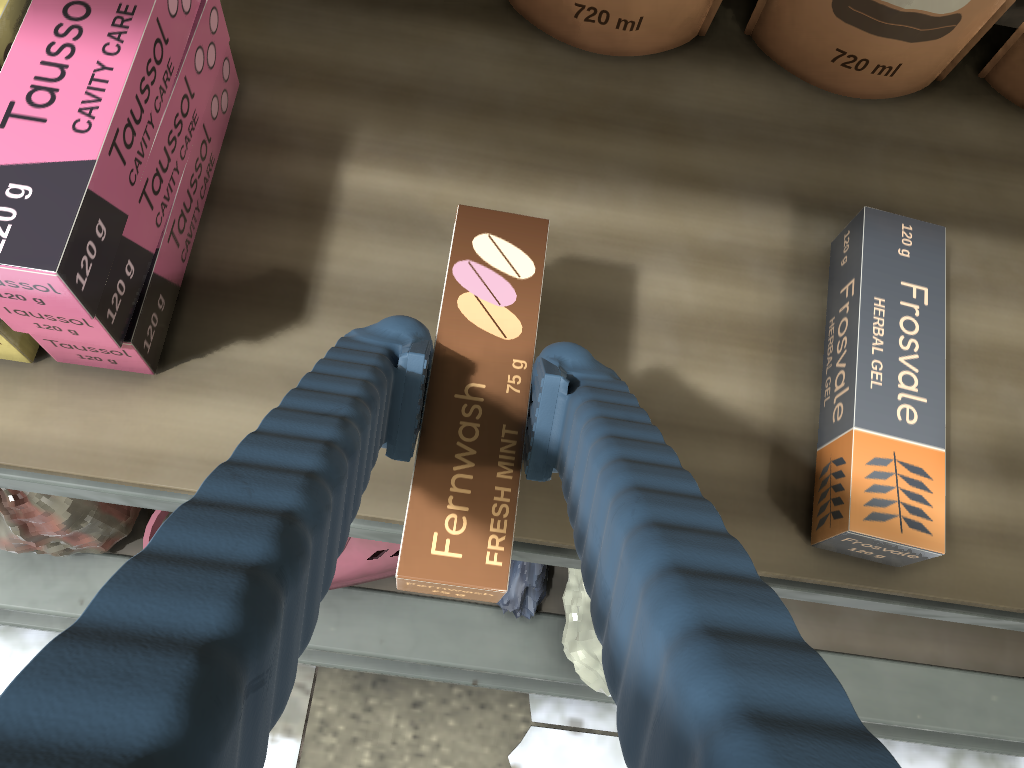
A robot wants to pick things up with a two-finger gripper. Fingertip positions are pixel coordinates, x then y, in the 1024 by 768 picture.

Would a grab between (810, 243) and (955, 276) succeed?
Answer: No

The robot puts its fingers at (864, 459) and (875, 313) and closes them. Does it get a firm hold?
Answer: No

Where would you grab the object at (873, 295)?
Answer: [[792, 359], [947, 407]]

